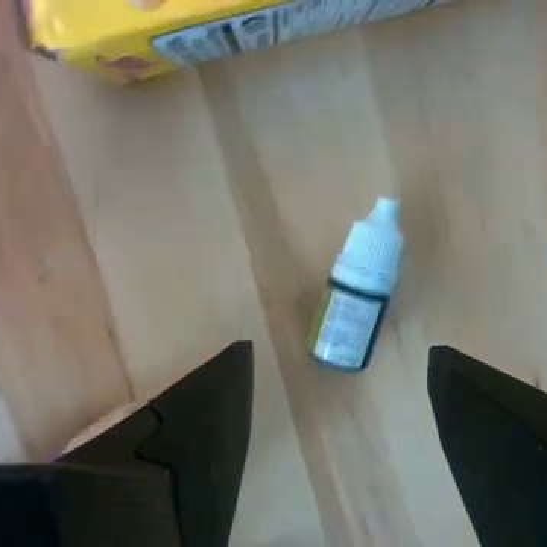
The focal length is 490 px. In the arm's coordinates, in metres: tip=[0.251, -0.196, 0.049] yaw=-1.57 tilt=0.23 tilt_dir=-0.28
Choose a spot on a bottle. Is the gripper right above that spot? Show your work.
Bottle: at (362, 280)
Spot straight below the gripper: (328, 337)
Offset right in the image ≈ 0.009 m
Offset up in the image ≈ 0.016 m
Image right, in the arm's axes = (cos(yaw), sin(yaw)) = (cos(-1.57), sin(-1.57)) = (0.001, -1.000)
Image up, in the arm's axes = (-sin(yaw), cos(yaw)) = (1.000, 0.001)
Move = offset right × image right + offset up × image up = 0.009 × (0.001, -1.000) + 0.016 × (1.000, 0.001) = (0.016, -0.009) m
Target = tip + move = (0.251, -0.196) + (0.016, -0.009) = (0.267, -0.205) m
Distance to move = √(0.016² + (-0.009)²) = 0.018 m
Lined up (within 0.02 m)? 0.018 < 0.02, so yes
